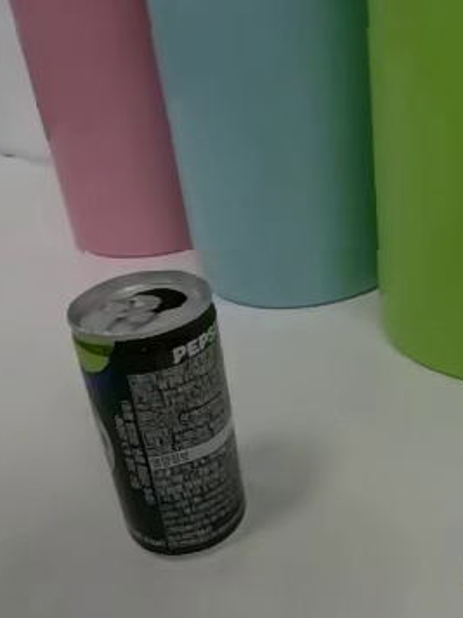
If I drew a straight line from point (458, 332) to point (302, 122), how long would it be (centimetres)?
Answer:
15 cm
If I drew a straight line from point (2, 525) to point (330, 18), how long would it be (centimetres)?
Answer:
30 cm
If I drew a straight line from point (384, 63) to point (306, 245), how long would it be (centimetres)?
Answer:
13 cm
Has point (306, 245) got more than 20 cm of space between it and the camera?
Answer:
Yes
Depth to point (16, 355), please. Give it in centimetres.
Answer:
44 cm
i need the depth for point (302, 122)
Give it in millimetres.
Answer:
393 mm
